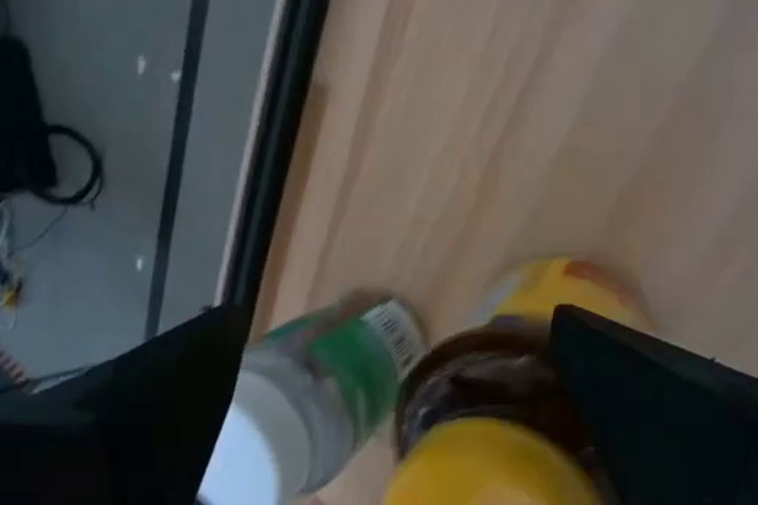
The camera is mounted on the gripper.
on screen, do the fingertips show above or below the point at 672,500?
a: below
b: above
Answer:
b
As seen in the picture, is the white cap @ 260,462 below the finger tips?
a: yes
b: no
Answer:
a
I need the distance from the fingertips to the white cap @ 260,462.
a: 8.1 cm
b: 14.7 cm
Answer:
a
